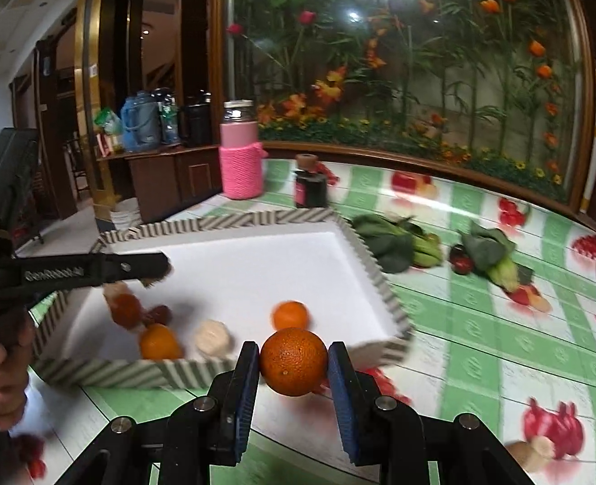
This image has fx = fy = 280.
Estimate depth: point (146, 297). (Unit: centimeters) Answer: It's 26.1 centimeters away.
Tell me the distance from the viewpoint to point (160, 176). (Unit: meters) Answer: Somewhere near 1.392 meters.
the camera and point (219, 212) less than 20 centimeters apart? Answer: no
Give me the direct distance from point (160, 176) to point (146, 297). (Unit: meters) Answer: Somewhere around 1.351 meters.
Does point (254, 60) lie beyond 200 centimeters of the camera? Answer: no
